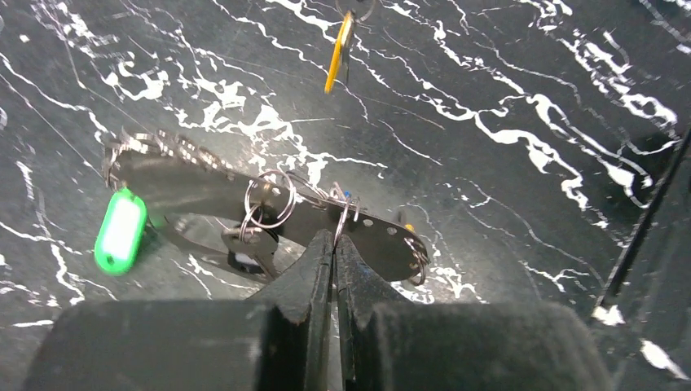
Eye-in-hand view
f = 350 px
Q: Please tell me the depth of the spot at (68, 237) as seen from the camera. (in cm)
A: 20.1
Q: Report the point-to-point distance between the spot at (464, 109) and the spot at (385, 260). (in cm)
A: 16.4
Q: Tell me how far into the scene the spot at (19, 86) sits, measured from the camera. (in cm)
A: 23.5
Q: Estimate depth: the spot at (464, 109). (in cm)
A: 26.3
Q: How far away does the spot at (288, 131) sit from the point where this was shot, in cm?
A: 24.1
Q: Nearer to camera: the spot at (263, 98), or the spot at (257, 226)?
A: spot at (257, 226)
Q: Say the depth of the spot at (385, 260). (in cm)
A: 14.9
